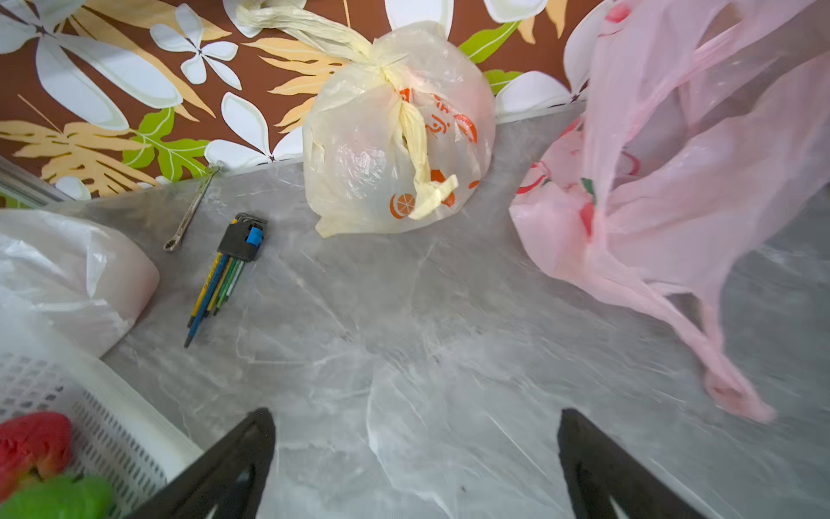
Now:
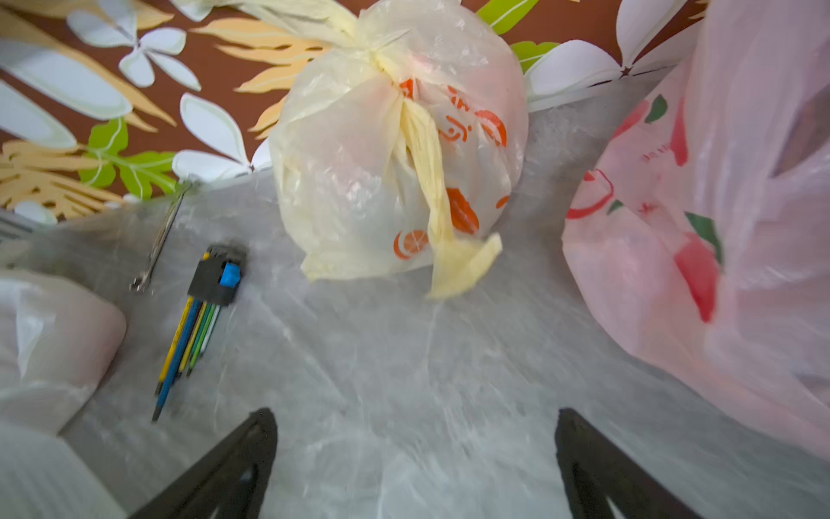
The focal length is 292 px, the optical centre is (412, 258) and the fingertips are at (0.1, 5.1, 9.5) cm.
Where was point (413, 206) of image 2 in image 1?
[405, 175]
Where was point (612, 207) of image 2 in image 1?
[544, 182]
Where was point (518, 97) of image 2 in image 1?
[487, 108]
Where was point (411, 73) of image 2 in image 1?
[408, 84]
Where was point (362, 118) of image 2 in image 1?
[372, 111]
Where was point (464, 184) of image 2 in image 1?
[444, 166]
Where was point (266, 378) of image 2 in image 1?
[282, 315]
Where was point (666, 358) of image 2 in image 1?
[571, 278]
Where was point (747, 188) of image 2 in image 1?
[608, 158]
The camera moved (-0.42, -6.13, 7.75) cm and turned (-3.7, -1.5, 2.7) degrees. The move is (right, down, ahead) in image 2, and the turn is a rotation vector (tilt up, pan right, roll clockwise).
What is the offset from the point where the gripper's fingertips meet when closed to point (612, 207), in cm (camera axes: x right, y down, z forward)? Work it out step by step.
Match in image 1: (544, 182)
Lens distortion: small
With the camera's turn undone = (544, 182) rotated by (3.7, 1.5, -2.7) degrees = (552, 154)
Parallax in x = 552 - 612 = -60 px
Pixels from centre = 552 - 412 = 140 px
Depth = (focal length · move right - pixels from centre · move ahead) / parallax = (292 · (-0.42) - 140 · 7.75) / (-60) = (-122.64 - 1085) / (-60) = -1207.64 / (-60) = 20.1 cm
Right of the camera ≈ 13.8 cm
Down from the camera ≈ -3.3 cm
Offset = (right, down, depth) - fingertips = (13.8, -3.3, 20.1) - (0.1, 5.1, 9.5) = (13.7, -8.4, 10.6) cm
Would the fingertips close on that exact spot? no
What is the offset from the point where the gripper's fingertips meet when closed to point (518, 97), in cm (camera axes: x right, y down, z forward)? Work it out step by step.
Match in image 1: (487, 108)
Lens distortion: small
With the camera's turn undone = (487, 108) rotated by (3.7, 1.5, -2.7) degrees = (490, 78)
Parallax in x = 490 - 518 = -28 px
Pixels from centre = 490 - 412 = 78 px
Depth = (focal length · move right - pixels from centre · move ahead) / parallax = (292 · (-0.42) - 78 · 7.75) / (-28) = (-122.64 - 604.5) / (-28) = -727.14 / (-28) = 26.0 cm
Right of the camera ≈ 9.5 cm
Down from the camera ≈ -13.4 cm
Offset = (right, down, depth) - fingertips = (9.5, -13.4, 26.0) - (0.1, 5.1, 9.5) = (9.4, -18.5, 16.5) cm
Would the fingertips close on that exact spot? no
